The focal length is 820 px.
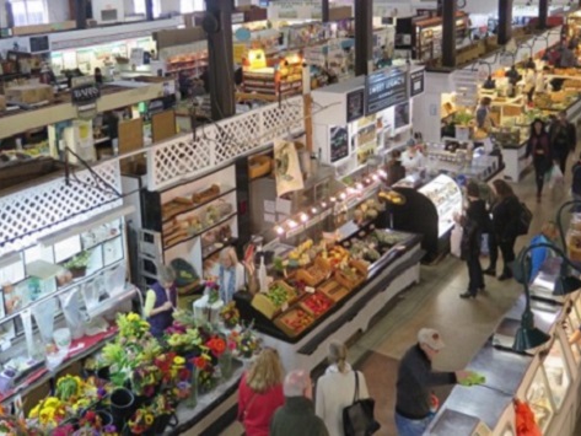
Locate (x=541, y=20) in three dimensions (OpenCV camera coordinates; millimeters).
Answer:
(6769, -5342, 21986)

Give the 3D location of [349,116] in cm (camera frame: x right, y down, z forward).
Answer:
(76, -132, 1054)

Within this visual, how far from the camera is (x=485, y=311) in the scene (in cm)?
981

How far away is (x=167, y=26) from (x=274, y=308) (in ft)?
48.2

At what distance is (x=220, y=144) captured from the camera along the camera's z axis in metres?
9.29

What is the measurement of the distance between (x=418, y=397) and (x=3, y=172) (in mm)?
4337

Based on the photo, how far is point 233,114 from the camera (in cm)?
968

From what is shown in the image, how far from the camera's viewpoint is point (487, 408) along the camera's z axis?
5.55m

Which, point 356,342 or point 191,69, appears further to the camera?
point 191,69

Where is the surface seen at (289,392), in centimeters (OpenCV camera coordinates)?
(-1, 116, 541)

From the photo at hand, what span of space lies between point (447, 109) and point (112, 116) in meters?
6.66

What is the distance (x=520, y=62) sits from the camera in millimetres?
18403

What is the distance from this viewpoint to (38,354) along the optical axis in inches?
298

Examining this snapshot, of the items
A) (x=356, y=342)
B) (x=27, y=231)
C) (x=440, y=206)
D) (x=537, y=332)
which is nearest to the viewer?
(x=537, y=332)

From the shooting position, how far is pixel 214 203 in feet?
32.2

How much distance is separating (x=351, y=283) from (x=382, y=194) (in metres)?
2.33

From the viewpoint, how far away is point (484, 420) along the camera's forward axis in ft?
17.7

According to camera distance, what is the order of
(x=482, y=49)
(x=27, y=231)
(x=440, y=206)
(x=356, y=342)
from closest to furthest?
(x=27, y=231)
(x=356, y=342)
(x=440, y=206)
(x=482, y=49)

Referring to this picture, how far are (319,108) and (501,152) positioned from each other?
5.03 meters

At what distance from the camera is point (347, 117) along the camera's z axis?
10487 millimetres

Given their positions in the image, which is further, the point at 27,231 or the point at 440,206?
the point at 440,206

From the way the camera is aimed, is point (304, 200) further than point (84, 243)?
Yes

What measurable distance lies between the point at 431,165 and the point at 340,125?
8.07ft
